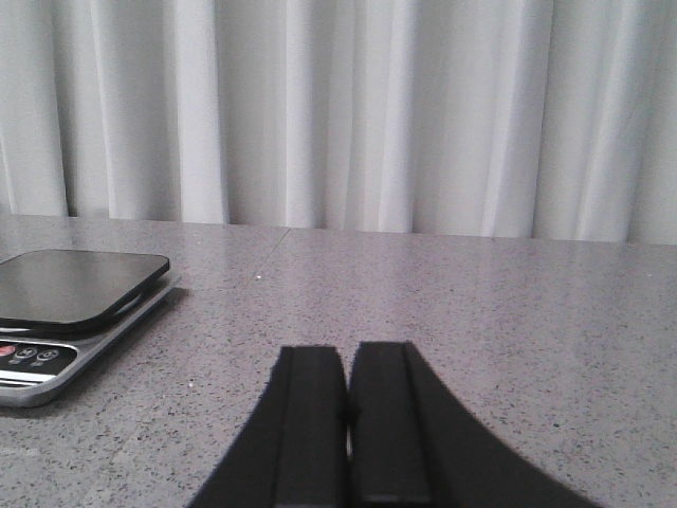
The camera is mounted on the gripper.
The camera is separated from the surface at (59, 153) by 29.5 inches.
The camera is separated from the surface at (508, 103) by 26.2 inches.
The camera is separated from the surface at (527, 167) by 27.4 inches.
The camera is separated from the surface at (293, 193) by 28.5 inches.
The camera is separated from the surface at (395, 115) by 26.9 inches.
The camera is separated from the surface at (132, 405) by 12.4 inches.
